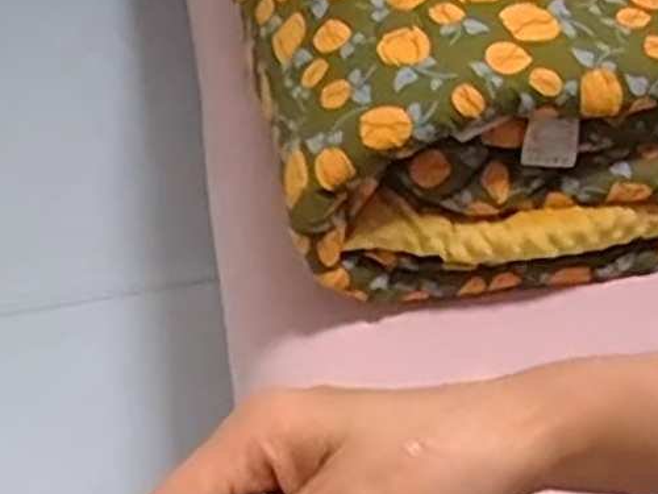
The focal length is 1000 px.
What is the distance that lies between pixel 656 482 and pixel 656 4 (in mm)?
696

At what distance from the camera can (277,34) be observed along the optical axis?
3.217ft

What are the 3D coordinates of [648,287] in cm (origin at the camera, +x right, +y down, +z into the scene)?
(32.9, 4.4, 101.6)

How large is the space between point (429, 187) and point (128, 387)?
2.355ft

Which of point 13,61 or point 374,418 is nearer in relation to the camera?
point 374,418

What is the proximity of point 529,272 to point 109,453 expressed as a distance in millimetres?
739

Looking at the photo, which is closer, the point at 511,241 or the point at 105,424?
the point at 511,241

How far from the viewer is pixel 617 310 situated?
39.90 inches

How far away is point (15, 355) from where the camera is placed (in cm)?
148.7

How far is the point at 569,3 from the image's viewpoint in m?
0.91

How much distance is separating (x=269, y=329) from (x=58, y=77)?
4.052 feet

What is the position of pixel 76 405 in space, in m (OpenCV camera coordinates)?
(-0.346, 0.216, 1.487)

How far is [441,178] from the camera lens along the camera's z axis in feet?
3.01

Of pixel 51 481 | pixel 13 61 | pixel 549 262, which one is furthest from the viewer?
pixel 13 61

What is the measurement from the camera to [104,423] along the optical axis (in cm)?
148.4

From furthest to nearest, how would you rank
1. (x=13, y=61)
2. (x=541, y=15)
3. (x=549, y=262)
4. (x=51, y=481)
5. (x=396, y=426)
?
(x=13, y=61) > (x=51, y=481) > (x=549, y=262) > (x=541, y=15) > (x=396, y=426)

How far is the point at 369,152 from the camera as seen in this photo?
0.85 m

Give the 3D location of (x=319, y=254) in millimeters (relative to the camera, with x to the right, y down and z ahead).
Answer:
(-8, 7, 928)

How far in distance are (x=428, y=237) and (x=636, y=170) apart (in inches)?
8.58

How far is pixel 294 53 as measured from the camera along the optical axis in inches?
37.38

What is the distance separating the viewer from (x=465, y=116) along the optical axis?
853 mm

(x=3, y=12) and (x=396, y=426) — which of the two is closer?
(x=396, y=426)

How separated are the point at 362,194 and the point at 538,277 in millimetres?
220
